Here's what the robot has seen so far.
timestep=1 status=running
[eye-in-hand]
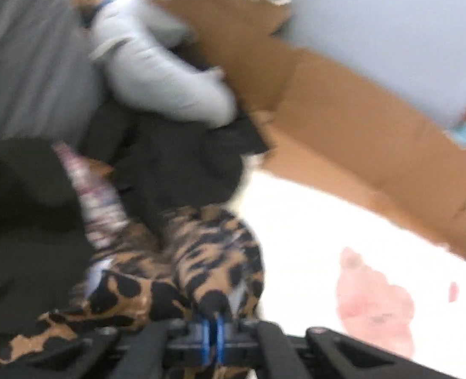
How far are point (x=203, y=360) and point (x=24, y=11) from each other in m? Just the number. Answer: 0.415
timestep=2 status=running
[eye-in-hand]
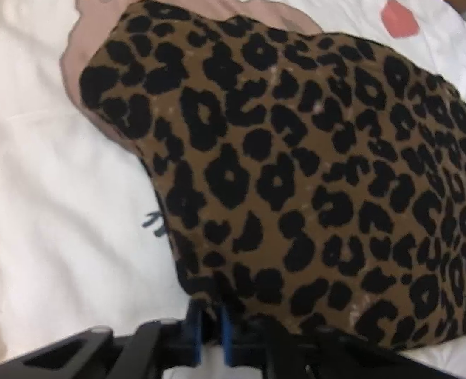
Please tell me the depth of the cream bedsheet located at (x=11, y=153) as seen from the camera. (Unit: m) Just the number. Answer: 0.157
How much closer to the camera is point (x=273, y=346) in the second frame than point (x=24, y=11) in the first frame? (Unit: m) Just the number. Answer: 0.197
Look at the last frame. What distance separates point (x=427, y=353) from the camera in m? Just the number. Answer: 0.175
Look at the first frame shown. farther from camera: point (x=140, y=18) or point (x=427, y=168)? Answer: point (x=427, y=168)
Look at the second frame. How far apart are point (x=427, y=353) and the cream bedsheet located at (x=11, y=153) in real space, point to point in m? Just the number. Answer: 0.312
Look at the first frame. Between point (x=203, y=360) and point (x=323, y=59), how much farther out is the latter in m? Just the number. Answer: 0.483
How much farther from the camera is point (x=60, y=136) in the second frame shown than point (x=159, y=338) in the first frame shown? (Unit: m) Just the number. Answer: 0.084
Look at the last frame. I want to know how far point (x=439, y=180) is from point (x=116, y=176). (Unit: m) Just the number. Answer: 0.202
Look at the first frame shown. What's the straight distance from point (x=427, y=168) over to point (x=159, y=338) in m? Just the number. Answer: 0.692
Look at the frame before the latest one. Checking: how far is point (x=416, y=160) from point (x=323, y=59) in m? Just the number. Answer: 0.288
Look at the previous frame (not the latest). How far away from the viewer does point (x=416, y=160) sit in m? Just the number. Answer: 0.601
